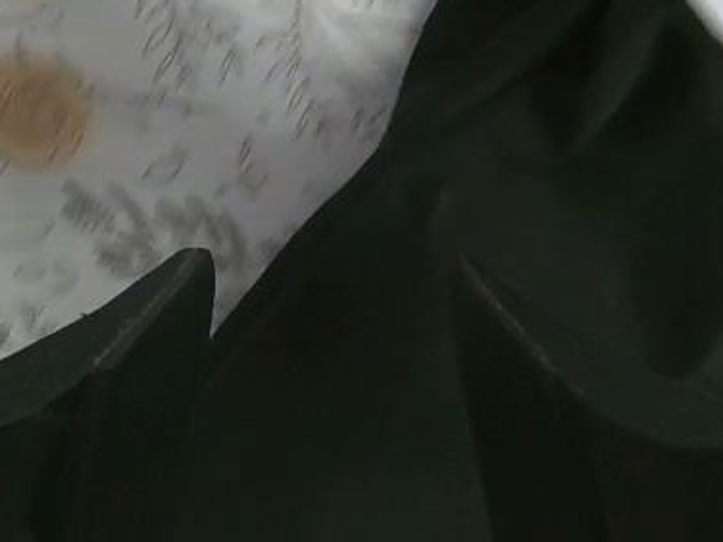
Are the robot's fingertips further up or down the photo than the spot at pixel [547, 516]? Up
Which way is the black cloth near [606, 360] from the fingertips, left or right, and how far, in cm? Right: 3.5cm
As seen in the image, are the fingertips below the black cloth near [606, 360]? No
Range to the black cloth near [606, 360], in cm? 9.2cm
